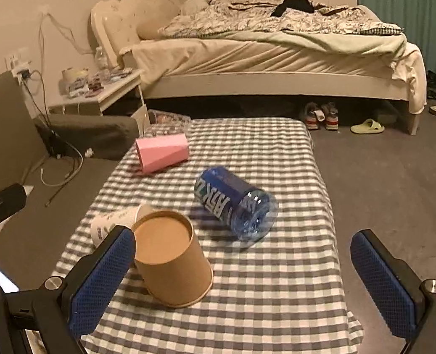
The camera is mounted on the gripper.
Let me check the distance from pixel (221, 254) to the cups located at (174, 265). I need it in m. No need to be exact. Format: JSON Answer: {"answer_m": 0.10}
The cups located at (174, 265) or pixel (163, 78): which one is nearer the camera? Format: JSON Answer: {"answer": "cups located at (174, 265)"}
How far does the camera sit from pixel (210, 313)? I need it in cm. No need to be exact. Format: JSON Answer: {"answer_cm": 27}
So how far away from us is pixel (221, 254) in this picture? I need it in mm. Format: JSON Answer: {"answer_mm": 334}
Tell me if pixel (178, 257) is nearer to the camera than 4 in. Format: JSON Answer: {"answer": false}
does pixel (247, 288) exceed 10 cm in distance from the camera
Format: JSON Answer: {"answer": true}
